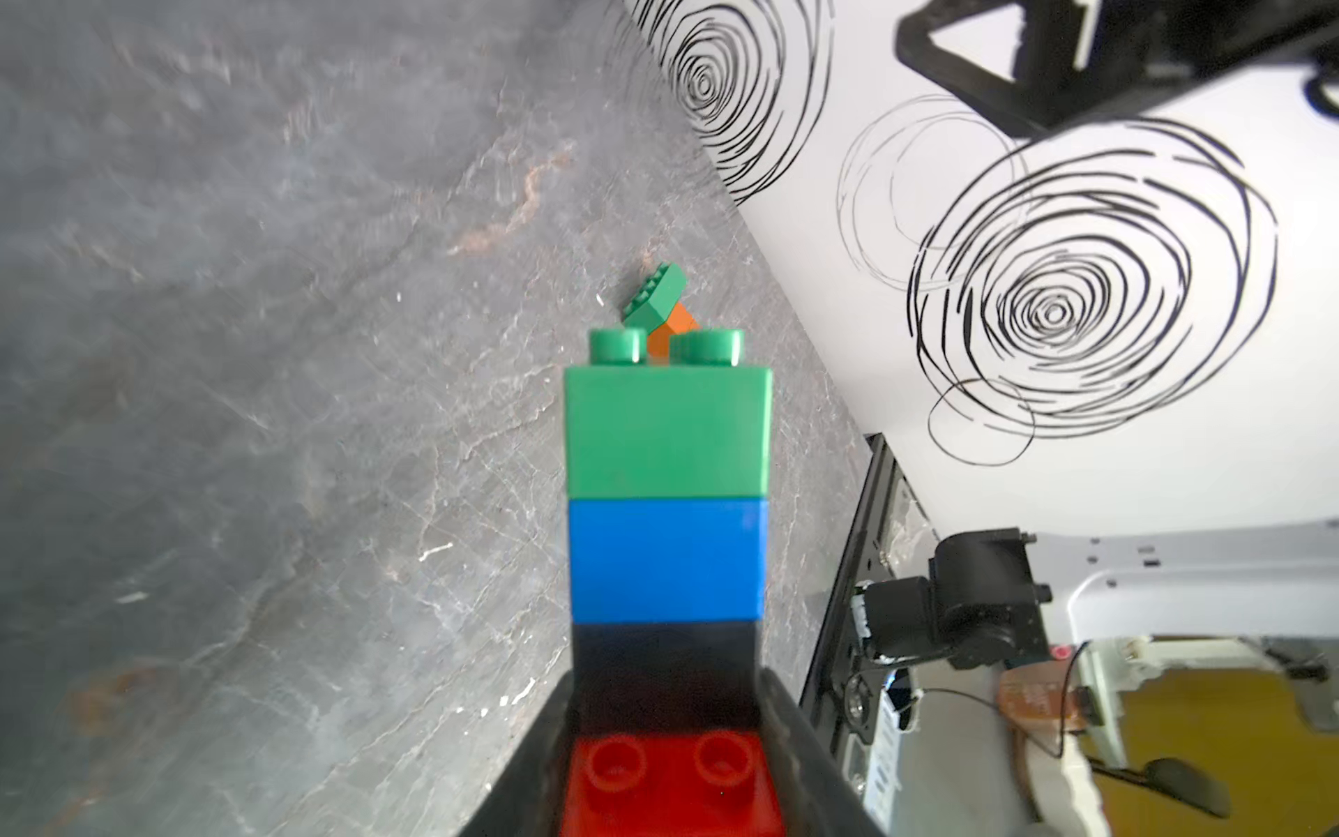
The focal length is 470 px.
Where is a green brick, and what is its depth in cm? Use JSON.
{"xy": [667, 428], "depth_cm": 7.4}
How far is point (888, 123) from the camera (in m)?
0.55
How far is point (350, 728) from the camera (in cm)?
17.2
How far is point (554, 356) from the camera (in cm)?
30.3
